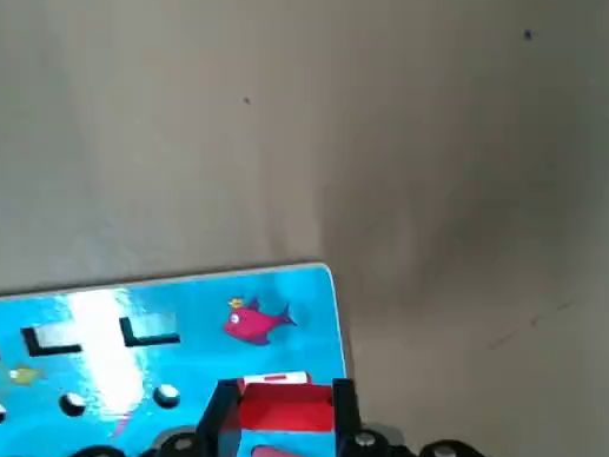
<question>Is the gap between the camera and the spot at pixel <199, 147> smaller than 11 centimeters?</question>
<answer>Nope.</answer>
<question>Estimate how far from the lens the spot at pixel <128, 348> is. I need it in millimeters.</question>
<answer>202 millimeters or so.</answer>
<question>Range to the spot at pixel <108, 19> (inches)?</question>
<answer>Around 6.8 inches.</answer>
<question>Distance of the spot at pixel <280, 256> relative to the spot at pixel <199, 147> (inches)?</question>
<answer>Roughly 2.1 inches in a straight line.</answer>
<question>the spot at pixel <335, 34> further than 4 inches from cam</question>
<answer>Yep.</answer>
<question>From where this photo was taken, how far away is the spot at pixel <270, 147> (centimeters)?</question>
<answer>Depth: 17.9 centimeters.</answer>
